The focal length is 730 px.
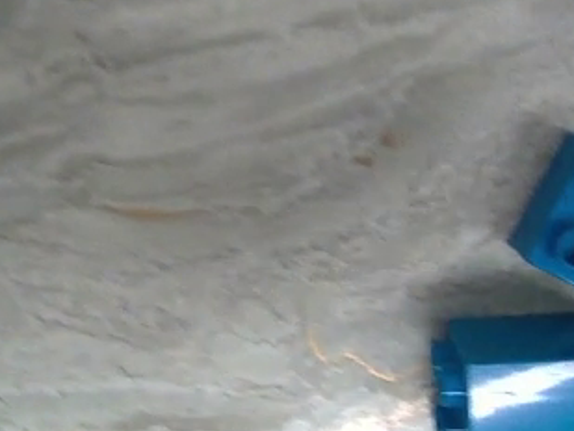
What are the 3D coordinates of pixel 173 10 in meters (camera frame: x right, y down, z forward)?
(-0.028, -0.051, 0.178)

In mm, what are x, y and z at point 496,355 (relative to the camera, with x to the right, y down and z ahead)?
(45, 30, 158)

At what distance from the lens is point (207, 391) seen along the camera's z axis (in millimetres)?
193

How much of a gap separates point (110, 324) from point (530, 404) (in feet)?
0.345

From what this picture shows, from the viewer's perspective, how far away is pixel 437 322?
0.185m

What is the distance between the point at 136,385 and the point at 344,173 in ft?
0.257

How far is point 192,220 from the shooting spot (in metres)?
0.186

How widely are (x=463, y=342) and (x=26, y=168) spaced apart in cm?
11.7

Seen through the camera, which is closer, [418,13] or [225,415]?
[418,13]

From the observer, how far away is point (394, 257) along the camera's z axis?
0.183 m

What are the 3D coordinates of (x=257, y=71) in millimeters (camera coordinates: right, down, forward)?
(-7, -36, 179)

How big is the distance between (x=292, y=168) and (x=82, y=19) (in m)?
0.065

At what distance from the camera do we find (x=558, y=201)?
0.159m

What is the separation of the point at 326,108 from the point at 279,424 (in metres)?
0.083

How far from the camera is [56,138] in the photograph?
18.6 centimetres

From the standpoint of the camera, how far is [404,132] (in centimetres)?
17.8

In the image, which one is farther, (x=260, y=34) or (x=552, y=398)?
(x=260, y=34)

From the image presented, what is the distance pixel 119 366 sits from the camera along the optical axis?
0.194 metres

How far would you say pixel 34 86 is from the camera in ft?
0.605

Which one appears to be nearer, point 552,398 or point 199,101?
point 552,398

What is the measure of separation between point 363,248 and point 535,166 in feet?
0.153
